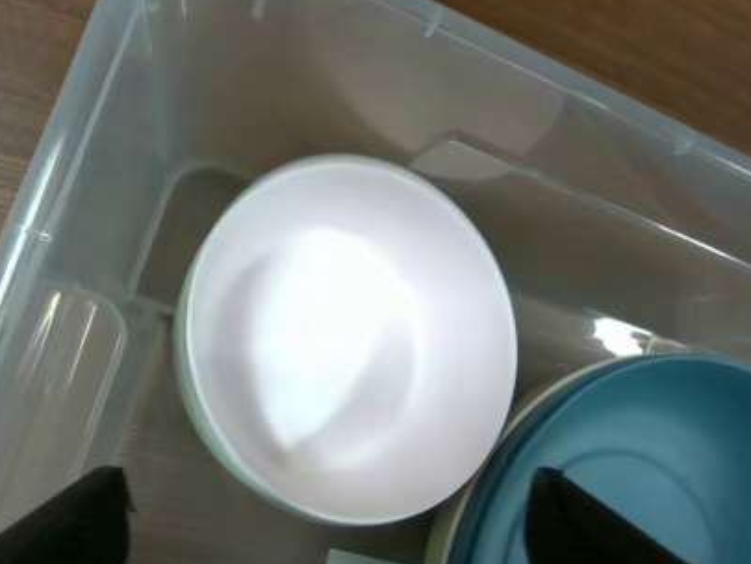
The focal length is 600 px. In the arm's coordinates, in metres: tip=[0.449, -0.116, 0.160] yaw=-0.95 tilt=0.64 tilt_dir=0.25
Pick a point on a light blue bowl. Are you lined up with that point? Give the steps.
Light blue bowl: pixel (694, 446)
Spot straight below the gripper: (239, 427)
Gap right in the picture ~ 0.201 m
Gap up in the picture ~ -0.012 m
Picture right, in the arm's axes = (cos(yaw), sin(yaw)) = (cos(-0.95), sin(-0.95)) = (0.582, -0.813)
Picture up, in the arm's axes = (-sin(yaw), cos(yaw)) = (0.813, 0.582)
Move = gap right * picture right + gap up * picture up = 0.201 * (0.582, -0.813) + (-0.012) * (0.813, 0.582) = (0.107, -0.170) m
Target = tip + move = (0.449, -0.116) + (0.107, -0.170) = (0.556, -0.286) m
Distance to move = sqrt(0.107**2 + (-0.170)**2) = 0.201 m
Lined up (within 0.02 m)? 0.201 >= 0.02, so no
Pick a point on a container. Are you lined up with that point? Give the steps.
Container: pixel (262, 60)
Spot straight below the gripper: (239, 427)
Gap right in the picture ~ -0.001 m
Gap up in the picture ~ 0.111 m
Picture right, in the arm's axes = (cos(yaw), sin(yaw)) = (cos(-0.95), sin(-0.95)) = (0.582, -0.813)
Picture up, in the arm's axes = (-sin(yaw), cos(yaw)) = (0.813, 0.582)
Move = gap right * picture right + gap up * picture up = -0.001 * (0.582, -0.813) + 0.111 * (0.813, 0.582) = (0.090, 0.065) m
Target = tip + move = (0.449, -0.116) + (0.090, 0.065) = (0.539, -0.051) m
Distance to move = sqrt(0.090**2 + 0.065**2) = 0.111 m
Lined up (within 0.02 m)? 0.111 >= 0.02, so no
